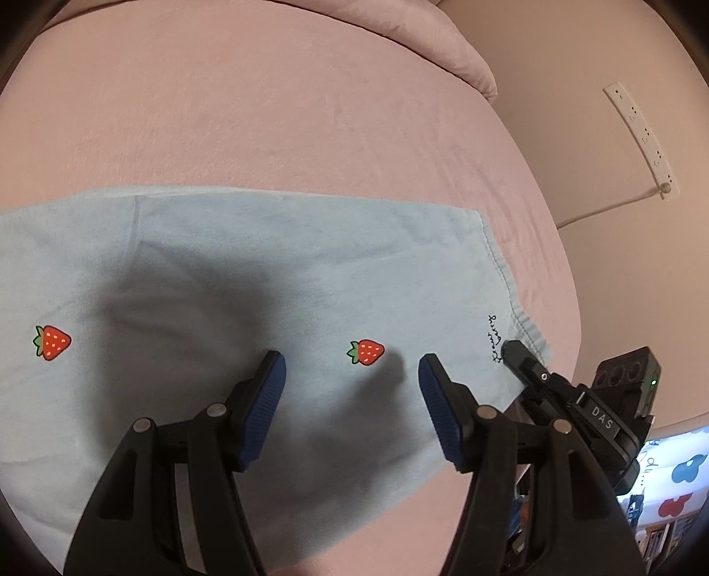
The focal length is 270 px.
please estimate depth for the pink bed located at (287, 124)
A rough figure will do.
15 centimetres.

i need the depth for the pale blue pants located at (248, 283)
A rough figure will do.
11 centimetres.

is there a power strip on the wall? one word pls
Yes

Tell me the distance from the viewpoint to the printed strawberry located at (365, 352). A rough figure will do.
13 centimetres.

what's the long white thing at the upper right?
a power strip

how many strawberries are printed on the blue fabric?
There are two strawberries on it.

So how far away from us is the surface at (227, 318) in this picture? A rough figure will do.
10 centimetres.

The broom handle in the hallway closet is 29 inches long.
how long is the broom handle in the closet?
The broom handle is 29 inches long.

